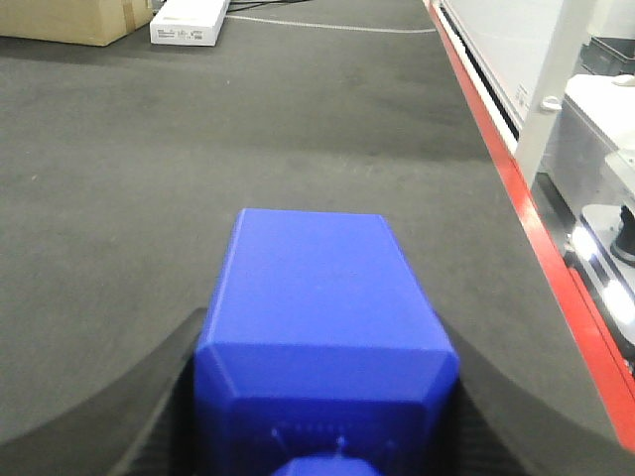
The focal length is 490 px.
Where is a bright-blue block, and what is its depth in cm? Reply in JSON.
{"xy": [324, 349], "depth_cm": 8.8}
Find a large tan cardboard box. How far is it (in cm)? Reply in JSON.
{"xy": [84, 22], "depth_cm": 105.2}
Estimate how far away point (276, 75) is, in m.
1.003
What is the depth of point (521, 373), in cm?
42.4
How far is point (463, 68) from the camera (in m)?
1.103
